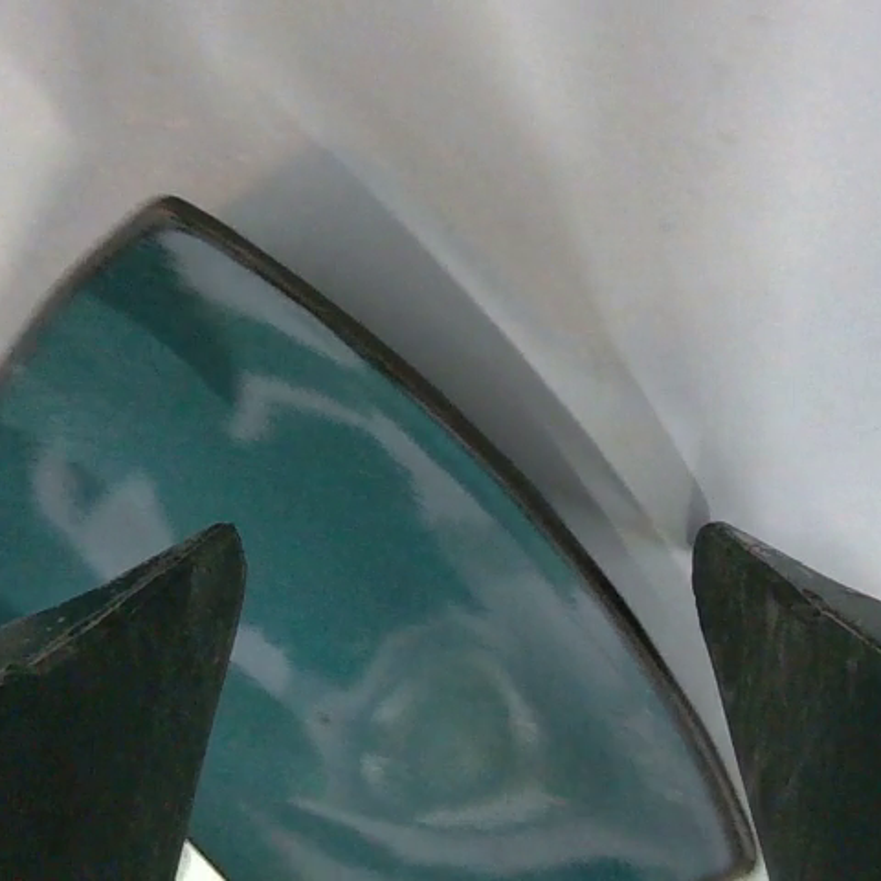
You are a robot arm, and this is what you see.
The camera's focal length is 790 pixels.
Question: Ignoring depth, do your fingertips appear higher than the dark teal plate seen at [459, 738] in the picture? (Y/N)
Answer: Y.

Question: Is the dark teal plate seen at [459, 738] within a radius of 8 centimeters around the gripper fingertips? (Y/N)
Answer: Y.

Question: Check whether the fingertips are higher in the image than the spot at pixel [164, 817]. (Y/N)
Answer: Y.

